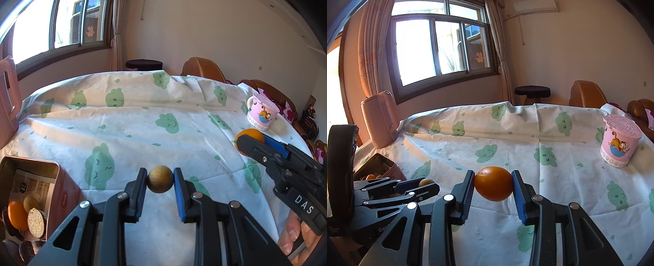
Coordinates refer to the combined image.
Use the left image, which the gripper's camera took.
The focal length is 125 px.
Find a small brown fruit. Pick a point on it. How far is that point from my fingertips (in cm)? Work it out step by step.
Where the fingertips would meet: at (159, 172), depth: about 13.1 cm
Small brown fruit: at (160, 181), depth: about 10.4 cm
Ahead = object depth - fingertip depth = 10.4 - 13.1 = -2.7 cm
Right of the fingertips: about 0.1 cm
Down from the fingertips: about 0.1 cm
Straight-line distance = sqrt(ahead^2 + right^2 + down^2) = sqrt((-2.7)^2 + 0.1^2 + 0.1^2) = 2.7 cm
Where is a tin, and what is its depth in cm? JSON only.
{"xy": [61, 196], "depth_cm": 8.0}
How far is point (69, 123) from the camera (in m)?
0.196
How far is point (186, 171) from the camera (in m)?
0.163
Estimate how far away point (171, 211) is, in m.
0.121
